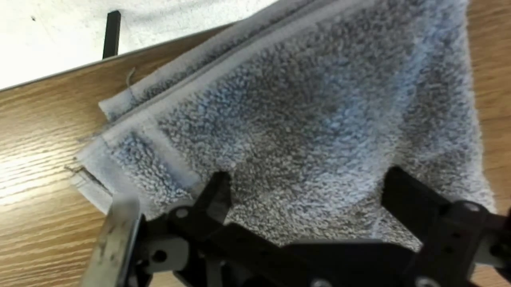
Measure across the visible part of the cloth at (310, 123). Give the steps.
Physical span ≈ 17.3 cm
Opposite edges: (111, 123), (478, 123)
Span in pixels = 478 - 111 = 367 px
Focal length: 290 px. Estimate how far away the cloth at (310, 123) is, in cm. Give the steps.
Depth = focal length * physical span / span in pixels = 290 * 17.3 / 367 = 13.7 cm
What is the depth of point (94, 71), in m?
0.13
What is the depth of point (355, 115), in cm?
13.8
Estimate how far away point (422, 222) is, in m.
0.13
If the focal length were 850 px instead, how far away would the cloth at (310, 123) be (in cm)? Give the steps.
Depth = focal length * physical span / span in pixels = 850 * 17.3 / 367 = 40.1 cm
